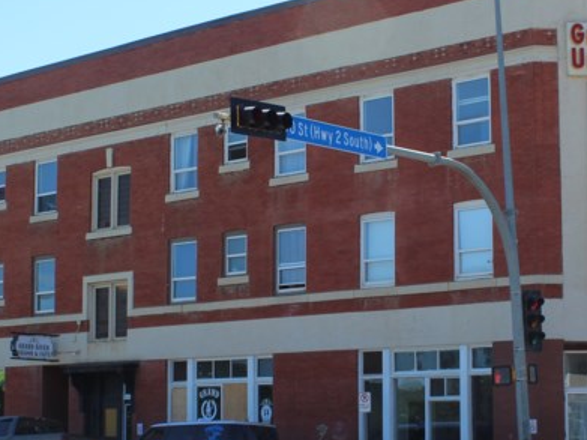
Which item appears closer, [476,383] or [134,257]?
[476,383]

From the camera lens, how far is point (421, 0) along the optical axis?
32.9 meters

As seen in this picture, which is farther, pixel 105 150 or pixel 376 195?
pixel 105 150

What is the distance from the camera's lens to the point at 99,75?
4042cm

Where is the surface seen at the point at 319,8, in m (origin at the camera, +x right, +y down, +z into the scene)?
(0.67, -5.49, 34.95)

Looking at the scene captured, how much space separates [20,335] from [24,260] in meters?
3.49

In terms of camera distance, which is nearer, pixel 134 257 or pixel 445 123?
pixel 445 123

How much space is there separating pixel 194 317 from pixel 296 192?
15.9 feet

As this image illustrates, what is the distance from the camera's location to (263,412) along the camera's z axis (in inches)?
1380

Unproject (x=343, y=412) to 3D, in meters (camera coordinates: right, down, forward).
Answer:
(1.23, 4.79, 33.13)

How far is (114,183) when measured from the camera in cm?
3975

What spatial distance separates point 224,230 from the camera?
3648 cm

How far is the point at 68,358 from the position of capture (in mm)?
40084

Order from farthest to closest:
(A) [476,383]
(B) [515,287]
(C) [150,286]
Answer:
(C) [150,286] > (A) [476,383] > (B) [515,287]

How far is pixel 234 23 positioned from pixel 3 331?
1289 cm

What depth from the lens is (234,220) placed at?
119 ft

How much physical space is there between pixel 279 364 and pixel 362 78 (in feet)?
25.0

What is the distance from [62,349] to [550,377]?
54.4 feet

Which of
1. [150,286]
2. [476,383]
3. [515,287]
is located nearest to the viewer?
[515,287]

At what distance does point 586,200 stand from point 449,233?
11.3ft

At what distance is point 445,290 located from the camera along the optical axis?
1239 inches

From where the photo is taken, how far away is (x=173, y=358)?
3744cm

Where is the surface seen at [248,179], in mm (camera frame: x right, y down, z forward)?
(-1207, -1085, 36018)
